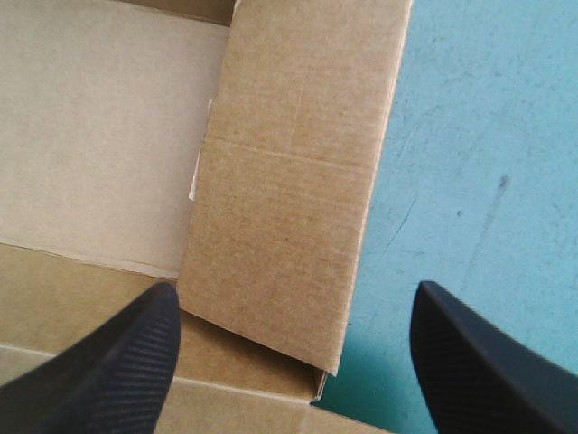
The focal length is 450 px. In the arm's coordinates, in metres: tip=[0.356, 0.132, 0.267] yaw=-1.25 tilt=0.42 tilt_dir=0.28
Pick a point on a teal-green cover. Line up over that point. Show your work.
Teal-green cover: pixel (479, 136)
Where the gripper would land: (284, 258)
Offset right in the picture ≈ 0.135 m
Offset up in the picture ≈ 0.088 m
Picture right, in the arm's axes = (cos(yaw), sin(yaw)) = (cos(-1.25), sin(-1.25)) = (0.315, -0.949)
Picture up, in the arm's axes = (-sin(yaw), cos(yaw)) = (0.949, 0.315)
Move = offset right × picture right + offset up × picture up = 0.135 × (0.315, -0.949) + 0.088 × (0.949, 0.315) = (0.126, -0.100) m
New position = tip + move = (0.356, 0.132) + (0.126, -0.100) = (0.482, 0.032) m
Length of the move = √(0.126² + (-0.100)²) = 0.161 m
Already lined up (within 0.02 m)? 0.161 ≥ 0.02, so no
